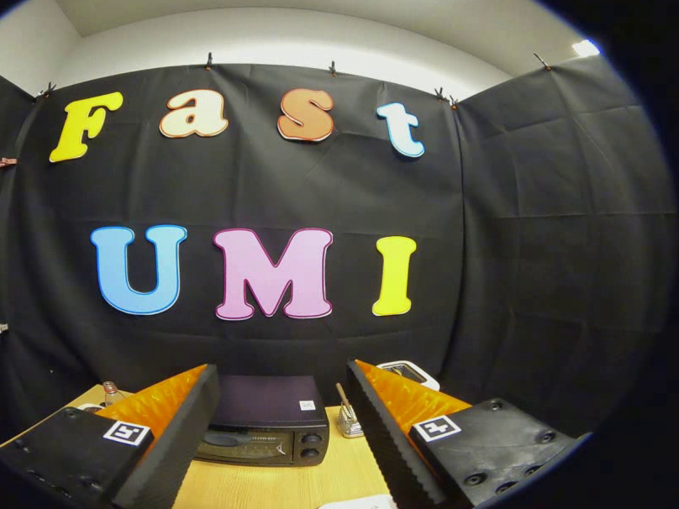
1. depth check: pixel x=321, y=62 beyond the door at x=235, y=443?
Yes
2. The small bottle at x=110, y=392 or pixel x=104, y=344: which one is nearer the camera? Use a full sentence.
Between the small bottle at x=110, y=392 and pixel x=104, y=344, the one closer to the camera is the small bottle at x=110, y=392.
3. What's the range from the camera to pixel x=411, y=278? I need it in mm. A rough figure will do. Use a full sentence.
Measured from the camera, pixel x=411, y=278 is 959 mm away.
4. distance camera pixel x=337, y=402
I need it in mm. A rough figure will do. Use a full sentence.
The distance between the camera and pixel x=337, y=402 comes out to 859 mm.
5. I need to know if pixel x=167, y=68 is closer than 400 mm to the camera.
No
6. How far apart, point to point, are pixel x=479, y=250 and the small bottle at x=110, y=392? I need it in mm. A rough figure will do. Use a full sentence.
The actual distance between pixel x=479, y=250 and the small bottle at x=110, y=392 is close to 1274 mm.
7. Please determine how far apart pixel x=167, y=68 and the door at x=235, y=443 are. I need it in mm. A rough figure will do. Use a full sentence.
The 3D distance between pixel x=167, y=68 and the door at x=235, y=443 comes to 1394 mm.
8. Between pixel x=104, y=344 and pixel x=490, y=338, what's the distance? I need it in mm. A rough figure will do. Tell me briefly.
Straight-line distance, pixel x=104, y=344 to pixel x=490, y=338: 1374 mm.
